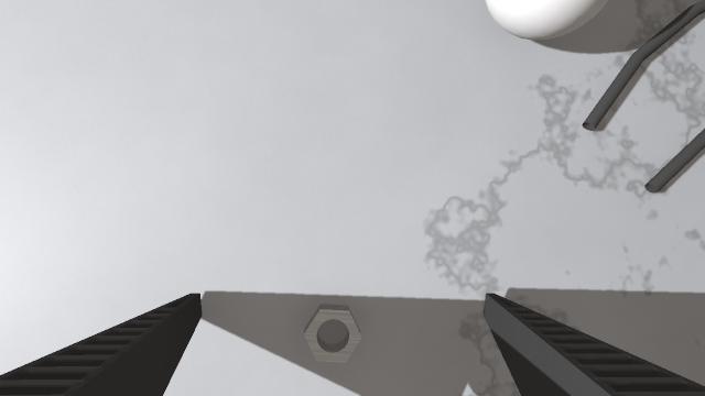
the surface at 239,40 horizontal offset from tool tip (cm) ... left: 4
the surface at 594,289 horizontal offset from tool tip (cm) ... right: 9
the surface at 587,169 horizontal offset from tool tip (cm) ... right: 9
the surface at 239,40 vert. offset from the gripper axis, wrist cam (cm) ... up: 9
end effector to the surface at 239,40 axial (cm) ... 3
